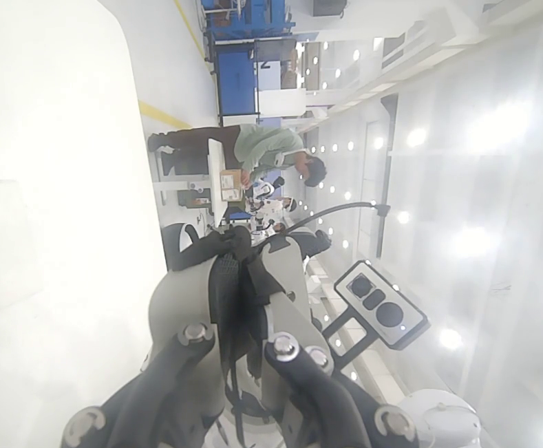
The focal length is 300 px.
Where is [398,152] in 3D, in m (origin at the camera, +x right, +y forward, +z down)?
(2.189, 5.845, -1.170)

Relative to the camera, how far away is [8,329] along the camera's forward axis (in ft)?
0.81

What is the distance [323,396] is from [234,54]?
6774 millimetres

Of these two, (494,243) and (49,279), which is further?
(494,243)

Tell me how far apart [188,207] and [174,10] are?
7.541 ft

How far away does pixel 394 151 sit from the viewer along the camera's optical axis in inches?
234.63

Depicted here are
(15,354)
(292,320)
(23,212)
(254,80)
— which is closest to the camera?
(292,320)

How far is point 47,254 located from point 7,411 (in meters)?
0.16

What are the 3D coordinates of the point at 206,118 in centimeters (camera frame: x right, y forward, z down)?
(-111.4, 526.1, -166.8)

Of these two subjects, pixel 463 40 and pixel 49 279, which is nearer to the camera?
pixel 49 279

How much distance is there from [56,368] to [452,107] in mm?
5570

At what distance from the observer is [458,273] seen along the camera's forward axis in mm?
4422

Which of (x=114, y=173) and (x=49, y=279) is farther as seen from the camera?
(x=114, y=173)

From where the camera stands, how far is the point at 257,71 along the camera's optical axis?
6378mm

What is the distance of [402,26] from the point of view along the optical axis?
5059 millimetres

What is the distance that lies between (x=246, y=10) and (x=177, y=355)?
6.18 metres

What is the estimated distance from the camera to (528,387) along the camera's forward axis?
3.43m

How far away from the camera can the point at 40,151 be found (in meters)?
0.33

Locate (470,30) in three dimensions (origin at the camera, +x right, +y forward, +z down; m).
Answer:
(2.393, 4.376, -2.289)

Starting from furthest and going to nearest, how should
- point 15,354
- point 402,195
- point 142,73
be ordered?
point 402,195, point 142,73, point 15,354

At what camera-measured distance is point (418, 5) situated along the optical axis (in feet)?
15.90

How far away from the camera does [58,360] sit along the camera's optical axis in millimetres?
306

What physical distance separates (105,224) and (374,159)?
6.53 meters
